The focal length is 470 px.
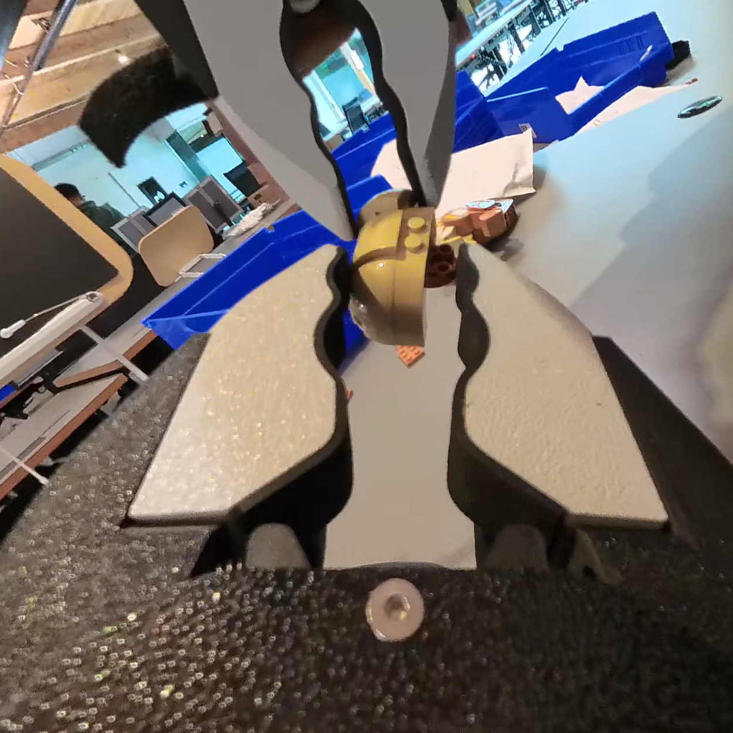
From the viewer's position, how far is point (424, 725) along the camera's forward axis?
4.7cm

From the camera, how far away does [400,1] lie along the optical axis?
117mm

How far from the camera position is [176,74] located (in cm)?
15.2

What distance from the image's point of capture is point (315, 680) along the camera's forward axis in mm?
50

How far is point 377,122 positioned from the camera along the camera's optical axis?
0.839 metres

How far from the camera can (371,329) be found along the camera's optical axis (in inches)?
5.17

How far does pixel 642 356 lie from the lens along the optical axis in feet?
0.738

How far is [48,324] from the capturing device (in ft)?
1.856

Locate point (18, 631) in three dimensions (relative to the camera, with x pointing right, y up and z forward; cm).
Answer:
(-3.7, -2.7, 6.0)

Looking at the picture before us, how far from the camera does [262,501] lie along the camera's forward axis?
6.9 centimetres
